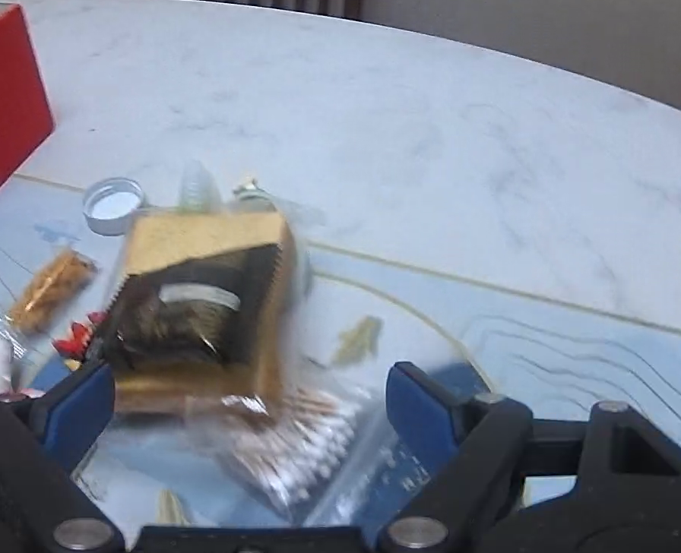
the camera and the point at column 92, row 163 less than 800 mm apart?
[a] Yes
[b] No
a
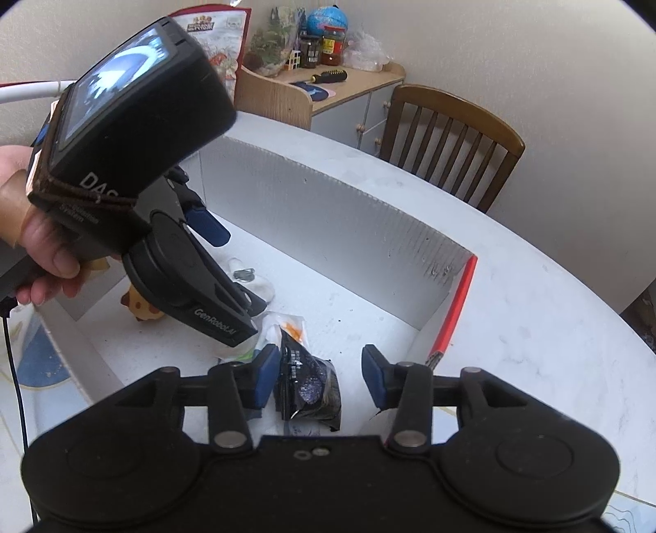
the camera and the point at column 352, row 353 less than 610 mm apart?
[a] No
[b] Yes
b
